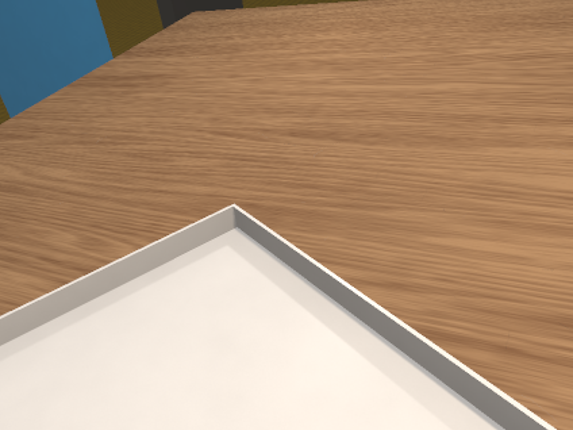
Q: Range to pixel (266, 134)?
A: about 0.454 metres
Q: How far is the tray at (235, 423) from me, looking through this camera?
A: about 0.215 metres
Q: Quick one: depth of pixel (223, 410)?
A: about 0.221 metres
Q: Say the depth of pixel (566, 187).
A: about 0.336 metres
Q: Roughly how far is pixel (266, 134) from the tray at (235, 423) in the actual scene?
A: about 0.285 metres
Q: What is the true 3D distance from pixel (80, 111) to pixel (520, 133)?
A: about 0.427 metres
